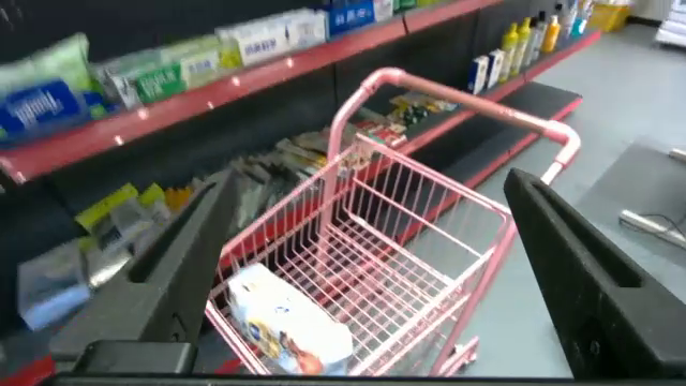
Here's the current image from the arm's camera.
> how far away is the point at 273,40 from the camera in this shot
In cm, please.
71.6 centimetres
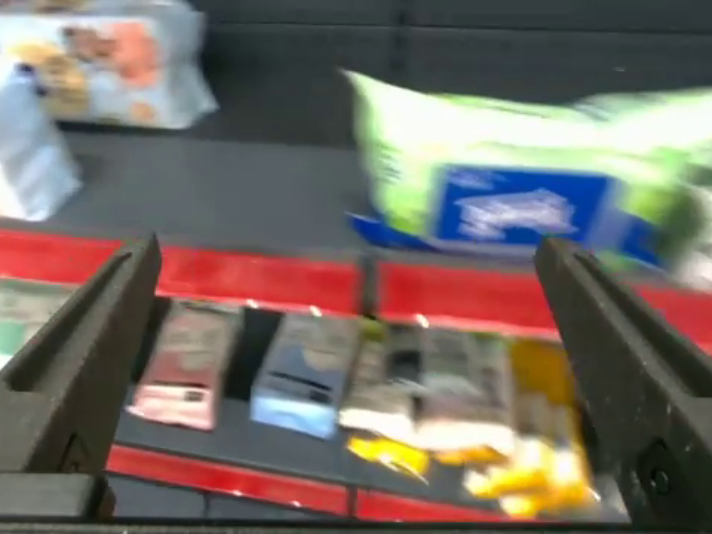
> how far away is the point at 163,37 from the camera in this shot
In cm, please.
40.7 centimetres
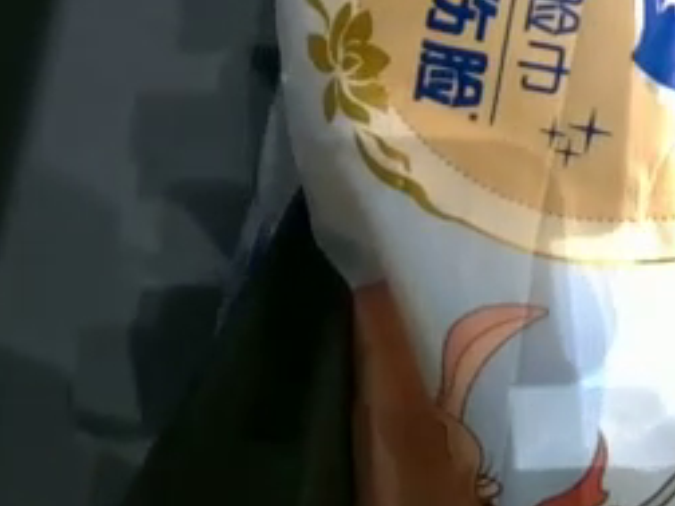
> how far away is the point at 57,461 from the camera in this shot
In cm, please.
22.6 centimetres
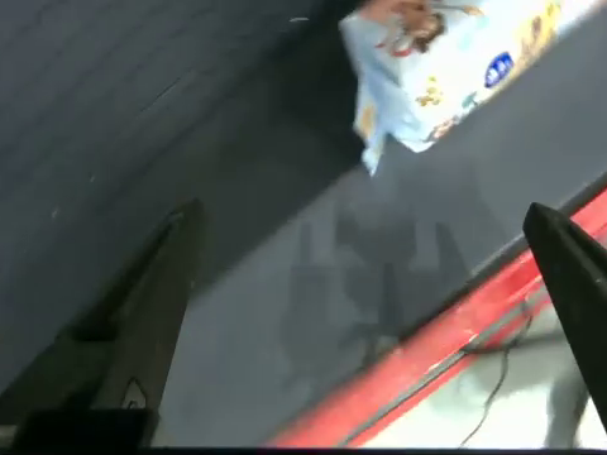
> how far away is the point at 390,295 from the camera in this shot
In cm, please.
32.8 centimetres
